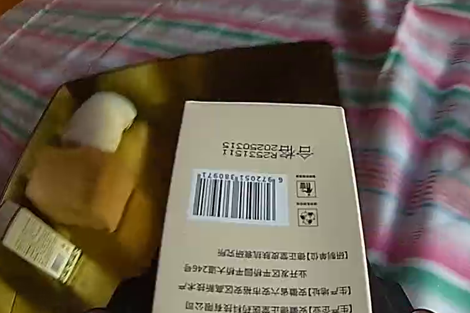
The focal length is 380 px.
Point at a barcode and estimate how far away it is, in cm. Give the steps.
Location: (227, 197)
Opposite edges: (191, 194), (286, 200)
Span in pixels = √((286 - 191)² + (200 - 194)²) = 95 px
Actual span ≈ 2.4 cm
Depth = focal length · actual span / span in pixels = 380 · 2.4 / 95 = 9.6 cm
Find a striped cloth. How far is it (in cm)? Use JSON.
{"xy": [430, 54], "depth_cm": 35.2}
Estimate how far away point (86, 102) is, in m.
0.346
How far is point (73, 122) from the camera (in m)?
0.329
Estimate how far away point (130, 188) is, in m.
0.300
